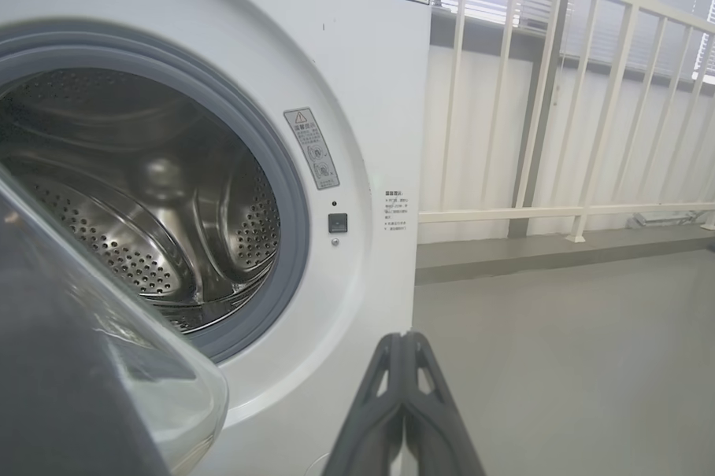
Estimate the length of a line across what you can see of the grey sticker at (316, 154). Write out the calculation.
Real span ≈ 8.2 cm
Endpoints: (296, 109), (331, 187)
Span in pixels = √((331 - 296)² + (187 - 109)²) = 85 px
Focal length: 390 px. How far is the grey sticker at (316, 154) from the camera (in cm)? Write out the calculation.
Depth = focal length · real span / span in pixels = 390 · 8.2 / 85 = 37.6 cm
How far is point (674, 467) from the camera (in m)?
0.708
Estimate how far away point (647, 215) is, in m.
1.814
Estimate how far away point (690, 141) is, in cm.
170.2
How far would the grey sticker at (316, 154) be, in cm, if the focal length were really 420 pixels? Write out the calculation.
Depth = focal length · real span / span in pixels = 420 · 8.2 / 85 = 40.5 cm
